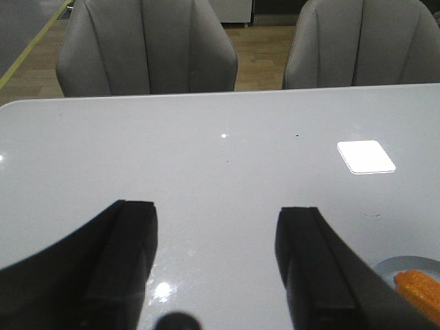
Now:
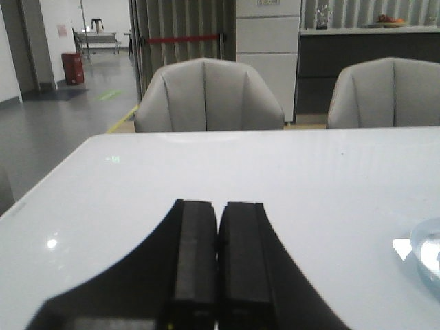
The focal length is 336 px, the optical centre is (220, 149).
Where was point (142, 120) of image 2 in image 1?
[66, 68]
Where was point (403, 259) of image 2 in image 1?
hidden
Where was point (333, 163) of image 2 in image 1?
[286, 152]
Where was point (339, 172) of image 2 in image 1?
[292, 167]
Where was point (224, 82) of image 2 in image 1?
[166, 13]
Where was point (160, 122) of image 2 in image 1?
[90, 68]
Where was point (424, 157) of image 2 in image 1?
[382, 137]
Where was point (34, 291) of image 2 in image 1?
out of view
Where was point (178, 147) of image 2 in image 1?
[110, 124]
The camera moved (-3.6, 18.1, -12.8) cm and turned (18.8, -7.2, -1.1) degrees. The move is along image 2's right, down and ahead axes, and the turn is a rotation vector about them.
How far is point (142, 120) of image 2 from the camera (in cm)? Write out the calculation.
Same point in image 1: (66, 68)
Lens distortion: small
With the camera's turn undone = (66, 68) rotated by (-18.8, 7.2, 1.1) degrees = (118, 179)
Parallax in y = 179 - 120 = 59 px
Pixels from centre = 179 - 149 = 30 px
Depth = (focal length * move down - pixels from centre * move ahead) / parallax = (336 * 18.1 - 30 * (-12.8)) / 59 = (6081.6 - (-384)) / 59 = 6465.6 / 59 = 109.6 cm
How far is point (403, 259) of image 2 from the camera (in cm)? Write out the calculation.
Same point in image 1: hidden, so can't triangulate
Depth ≈ 42.5 cm
